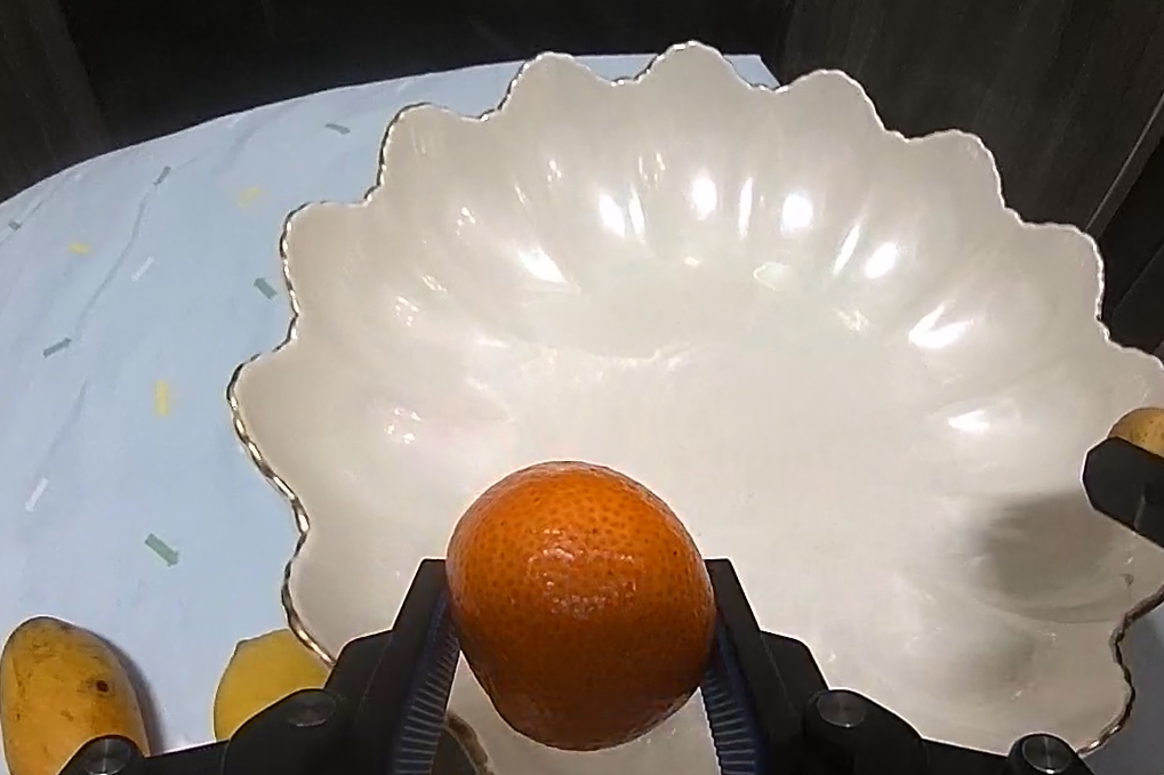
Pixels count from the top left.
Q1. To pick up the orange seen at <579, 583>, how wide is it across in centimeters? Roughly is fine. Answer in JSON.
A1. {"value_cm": 4}

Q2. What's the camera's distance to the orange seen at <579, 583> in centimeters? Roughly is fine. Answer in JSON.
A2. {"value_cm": 9}

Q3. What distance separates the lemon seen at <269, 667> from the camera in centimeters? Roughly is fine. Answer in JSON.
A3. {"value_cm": 14}

